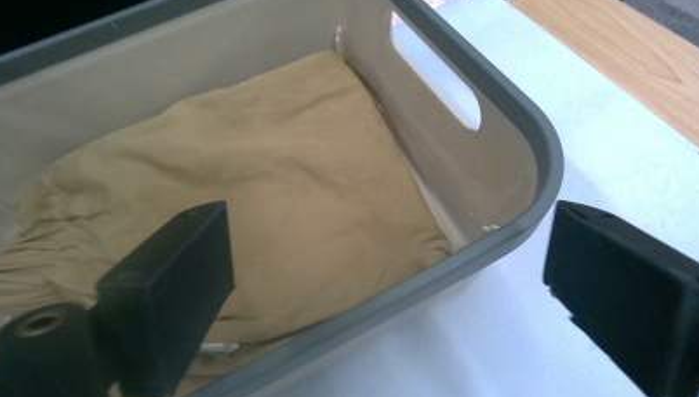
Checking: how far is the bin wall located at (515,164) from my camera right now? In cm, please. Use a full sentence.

The z-distance from the camera to the bin wall located at (515,164) is 14.6 cm.

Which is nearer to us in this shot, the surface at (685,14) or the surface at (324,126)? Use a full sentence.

Between the surface at (685,14) and the surface at (324,126), the one closer to the camera is the surface at (324,126).

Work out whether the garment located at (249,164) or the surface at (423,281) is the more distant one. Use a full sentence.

When the garment located at (249,164) and the surface at (423,281) are compared by camera distance, the farther is the garment located at (249,164).

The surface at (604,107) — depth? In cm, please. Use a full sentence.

The surface at (604,107) appears at a camera distance of 23.8 cm.

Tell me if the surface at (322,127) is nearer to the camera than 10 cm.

nope

